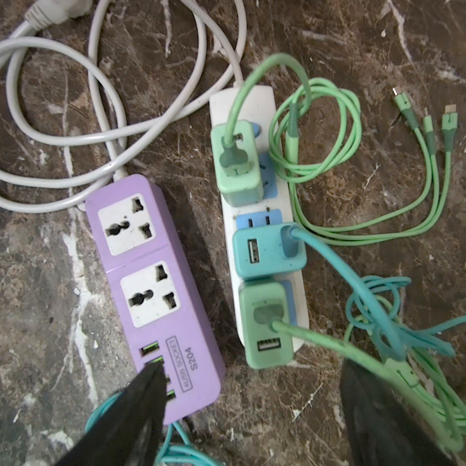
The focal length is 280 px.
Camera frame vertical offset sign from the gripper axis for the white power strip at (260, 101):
up
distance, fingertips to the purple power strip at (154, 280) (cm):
12
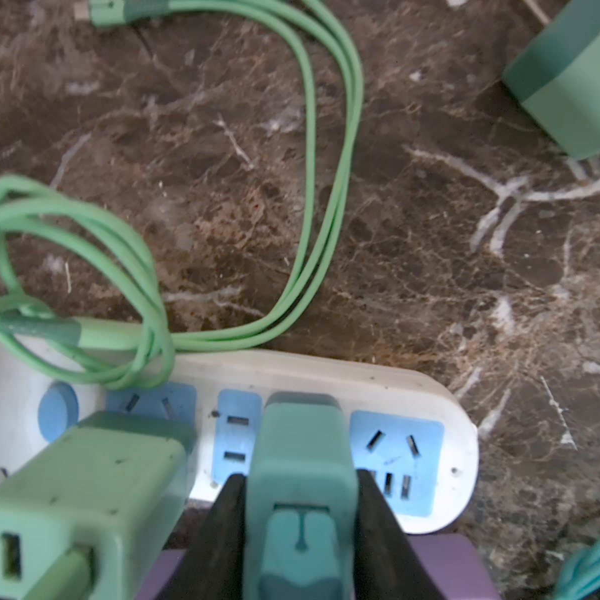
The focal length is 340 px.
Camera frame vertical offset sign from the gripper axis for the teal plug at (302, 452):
up
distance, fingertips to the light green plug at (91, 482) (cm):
5
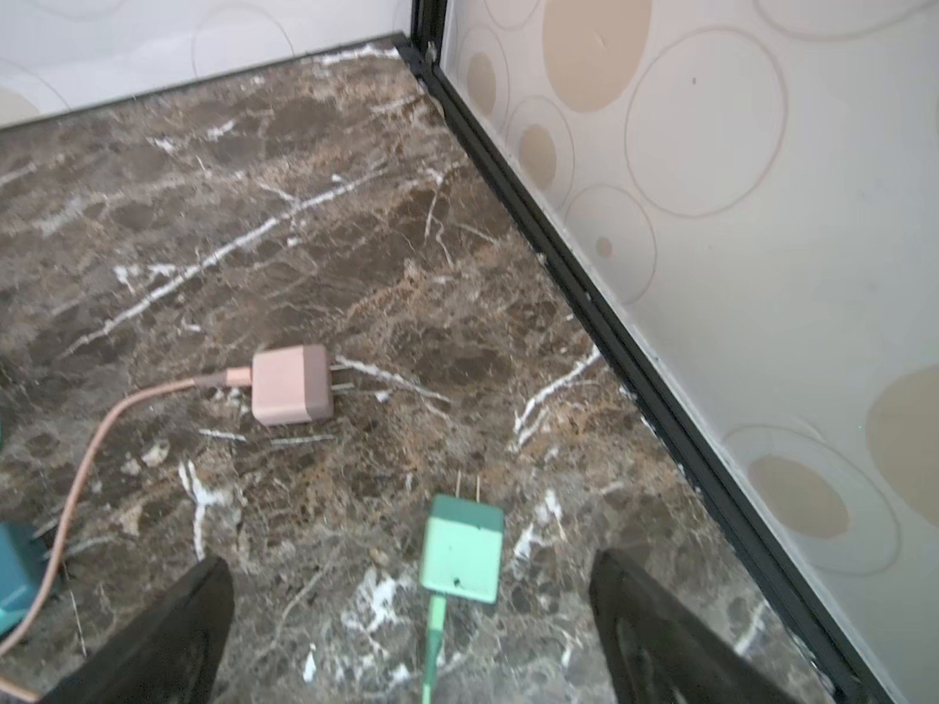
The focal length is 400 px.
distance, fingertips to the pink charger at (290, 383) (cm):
17
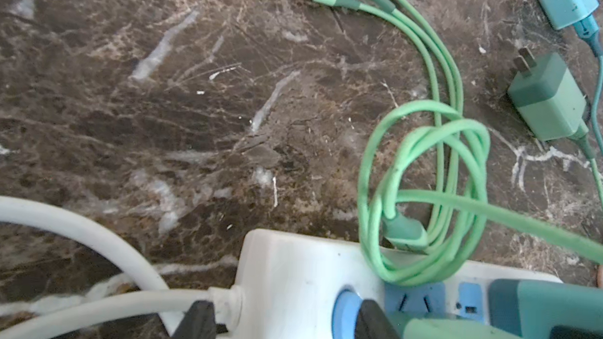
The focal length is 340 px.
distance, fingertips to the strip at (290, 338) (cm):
2
